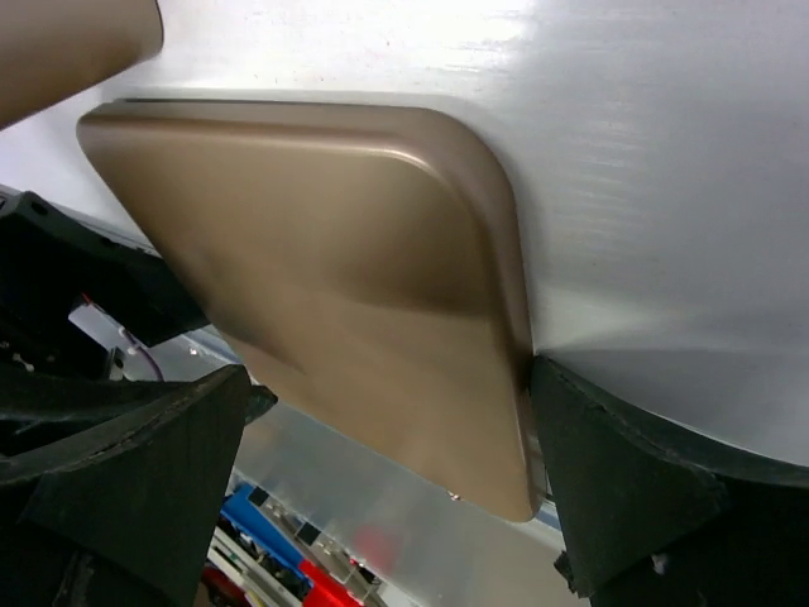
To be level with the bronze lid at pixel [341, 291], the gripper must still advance 2.1 centimeters.
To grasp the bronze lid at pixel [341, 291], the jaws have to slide left.
